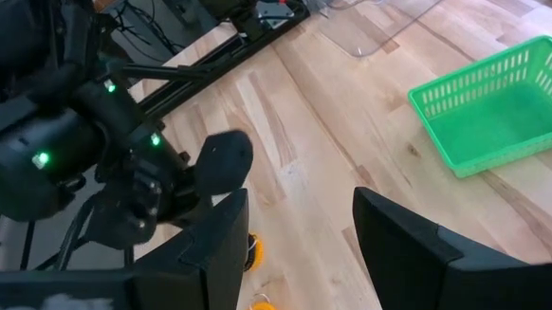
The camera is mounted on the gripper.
Between pixel (17, 10) and pixel (494, 123), the one that comes first in depth is pixel (17, 10).
Out of pixel (526, 63) and pixel (274, 173), the one further from the camera is pixel (274, 173).
Pixel (358, 122) sits deeper in the scene than pixel (524, 172), by 12.0 centimeters.
In this image, the depth of pixel (132, 143) is roughly 26.4 centimeters.
